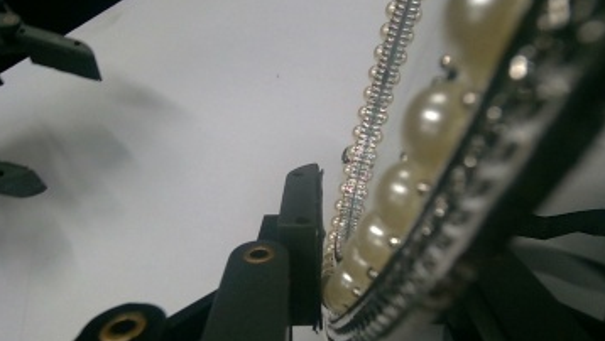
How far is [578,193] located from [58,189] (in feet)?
0.90

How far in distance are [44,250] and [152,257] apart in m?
0.07

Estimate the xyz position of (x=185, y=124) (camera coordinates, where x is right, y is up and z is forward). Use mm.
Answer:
(-74, 30, 238)

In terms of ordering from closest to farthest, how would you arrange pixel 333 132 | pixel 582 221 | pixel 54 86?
pixel 582 221
pixel 333 132
pixel 54 86

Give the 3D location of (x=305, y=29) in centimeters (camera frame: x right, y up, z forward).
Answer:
(0.2, 10.3, 26.8)

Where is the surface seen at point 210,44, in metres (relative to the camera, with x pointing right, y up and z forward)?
(-0.073, 0.101, 0.298)

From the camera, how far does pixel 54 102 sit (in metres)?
0.31

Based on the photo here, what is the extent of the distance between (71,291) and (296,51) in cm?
18.9

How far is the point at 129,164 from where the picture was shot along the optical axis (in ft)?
0.75

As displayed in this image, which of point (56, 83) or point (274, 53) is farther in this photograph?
point (56, 83)

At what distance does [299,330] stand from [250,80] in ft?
0.55

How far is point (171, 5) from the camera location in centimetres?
37.7

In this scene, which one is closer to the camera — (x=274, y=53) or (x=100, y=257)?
(x=100, y=257)

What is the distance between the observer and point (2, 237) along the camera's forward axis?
0.719 feet

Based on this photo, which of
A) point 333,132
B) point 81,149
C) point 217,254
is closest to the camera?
point 217,254

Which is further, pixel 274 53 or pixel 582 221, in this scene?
pixel 274 53

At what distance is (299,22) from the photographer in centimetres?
27.6

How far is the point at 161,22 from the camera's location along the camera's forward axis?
35.6 centimetres

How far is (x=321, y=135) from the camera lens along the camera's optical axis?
7.58 inches

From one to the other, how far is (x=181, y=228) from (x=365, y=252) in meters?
0.13

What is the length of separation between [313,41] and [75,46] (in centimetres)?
14.5

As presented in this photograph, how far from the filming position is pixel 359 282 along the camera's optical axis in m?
0.08

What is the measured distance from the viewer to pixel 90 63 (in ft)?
0.73
